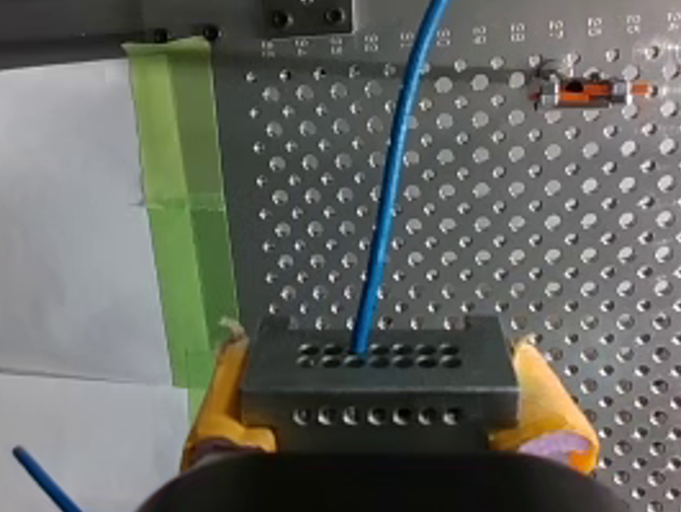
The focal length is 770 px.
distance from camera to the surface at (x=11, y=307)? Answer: 523 millimeters
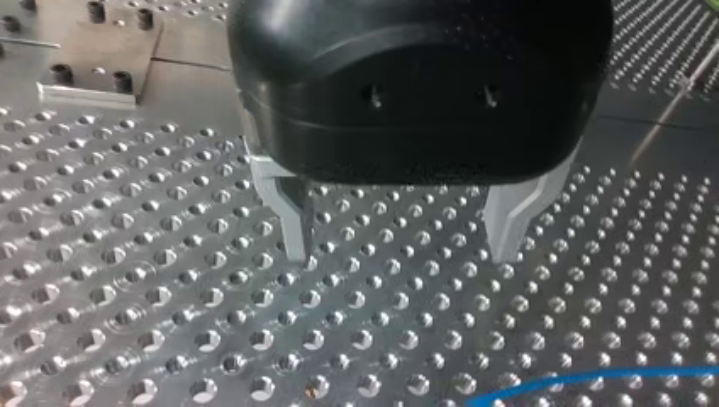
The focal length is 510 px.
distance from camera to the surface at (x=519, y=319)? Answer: 238 millimeters
